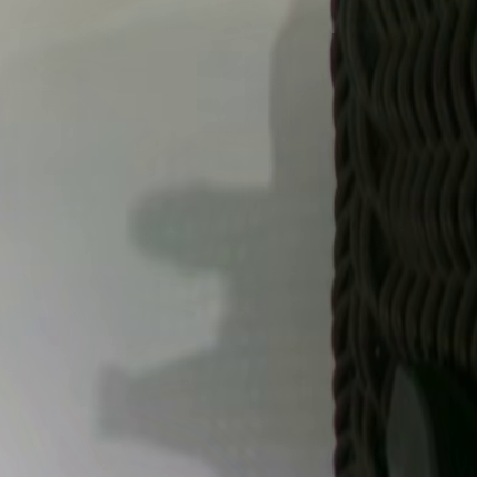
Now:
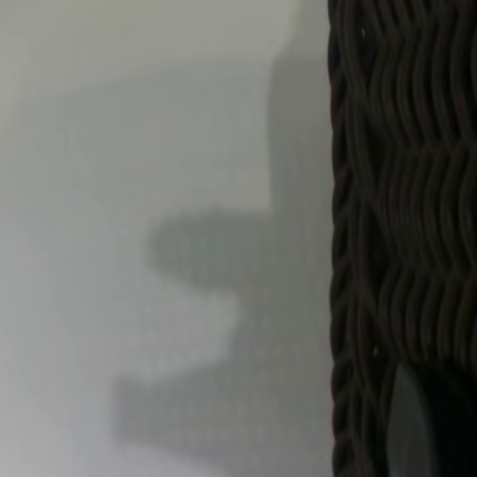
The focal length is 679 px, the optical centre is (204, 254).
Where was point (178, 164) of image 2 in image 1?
[160, 122]
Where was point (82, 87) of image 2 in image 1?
[58, 36]
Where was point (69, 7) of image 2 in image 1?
out of view
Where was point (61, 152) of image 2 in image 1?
[34, 107]
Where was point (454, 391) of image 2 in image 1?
on the gripper
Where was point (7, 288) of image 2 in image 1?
out of view
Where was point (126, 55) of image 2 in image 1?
[106, 2]
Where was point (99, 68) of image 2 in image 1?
[77, 16]
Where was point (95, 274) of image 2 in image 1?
[69, 239]
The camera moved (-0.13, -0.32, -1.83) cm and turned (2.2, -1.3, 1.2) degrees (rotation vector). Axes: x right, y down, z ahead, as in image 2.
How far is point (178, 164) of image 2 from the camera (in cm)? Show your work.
In image 1: (160, 122)
Lens distortion: small
Corrected for the turn = (160, 122) rotated by (-2.2, 1.3, -1.2) degrees = (173, 150)
Disparity in y = 150 - 164 = -14 px
Pixels from centre = 150 - 254 = -104 px
Depth = (focal length * move down - pixels from centre * move ahead) / disparity = (679 * (-0.32) - (-104) * (-1.83)) / (-14) = (-217.28 - 190.32) / (-14) = -407.6 / (-14) = 29.1 cm
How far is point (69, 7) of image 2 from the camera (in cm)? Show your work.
In image 1: out of view, so can't triangulate
Estimated depth: about 31.1 cm
